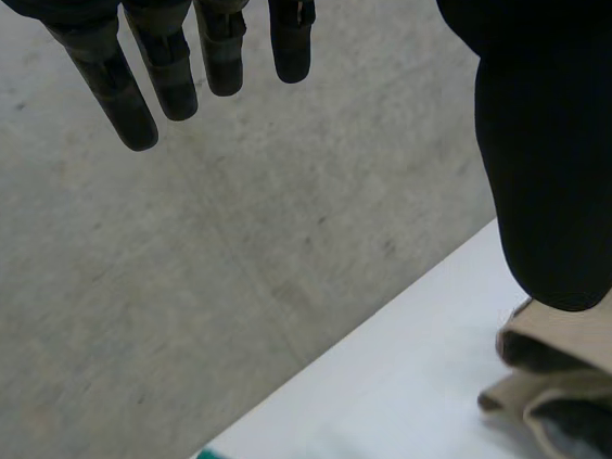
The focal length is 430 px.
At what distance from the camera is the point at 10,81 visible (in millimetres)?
522

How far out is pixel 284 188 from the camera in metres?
0.634

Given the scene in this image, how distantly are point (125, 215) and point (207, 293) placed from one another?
0.148m

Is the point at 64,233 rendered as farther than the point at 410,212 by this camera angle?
No

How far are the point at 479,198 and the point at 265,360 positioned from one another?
470 mm

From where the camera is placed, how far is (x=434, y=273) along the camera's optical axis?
2.228ft

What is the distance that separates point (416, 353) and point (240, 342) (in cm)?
24.5

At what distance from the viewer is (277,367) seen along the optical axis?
60.3cm

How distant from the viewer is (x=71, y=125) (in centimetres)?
54.1

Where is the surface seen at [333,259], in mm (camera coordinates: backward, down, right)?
(-651, 47, 42)

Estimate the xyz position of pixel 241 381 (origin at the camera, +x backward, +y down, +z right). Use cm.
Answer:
(-58.3, 21.1, -9.0)

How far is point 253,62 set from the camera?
63.6 cm

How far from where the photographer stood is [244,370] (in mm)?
587

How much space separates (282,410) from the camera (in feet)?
1.742

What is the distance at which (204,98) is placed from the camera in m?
0.605

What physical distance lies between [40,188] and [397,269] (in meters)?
0.516

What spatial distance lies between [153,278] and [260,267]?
5.74 inches

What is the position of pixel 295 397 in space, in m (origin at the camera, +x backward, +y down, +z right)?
(-0.543, 0.218, -0.013)

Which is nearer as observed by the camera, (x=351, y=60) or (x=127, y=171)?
(x=127, y=171)

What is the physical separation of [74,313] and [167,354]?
0.125 m
